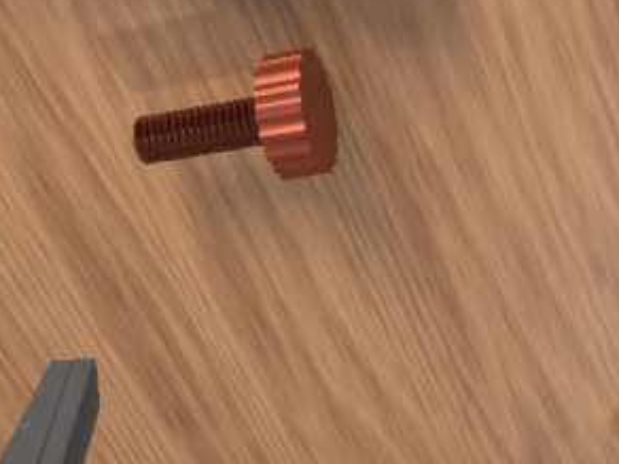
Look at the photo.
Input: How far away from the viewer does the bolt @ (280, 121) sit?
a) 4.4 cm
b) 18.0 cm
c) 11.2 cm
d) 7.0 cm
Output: b
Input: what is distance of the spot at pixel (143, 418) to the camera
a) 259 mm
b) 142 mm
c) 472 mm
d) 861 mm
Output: a
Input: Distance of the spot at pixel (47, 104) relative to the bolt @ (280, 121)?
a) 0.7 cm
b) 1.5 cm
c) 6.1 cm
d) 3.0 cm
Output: c
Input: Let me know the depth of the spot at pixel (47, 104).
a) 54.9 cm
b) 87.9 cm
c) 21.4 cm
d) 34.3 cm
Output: c
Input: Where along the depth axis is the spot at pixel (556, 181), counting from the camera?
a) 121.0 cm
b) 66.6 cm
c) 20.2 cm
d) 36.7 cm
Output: c
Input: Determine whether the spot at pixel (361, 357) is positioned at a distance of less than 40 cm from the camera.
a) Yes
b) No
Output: a
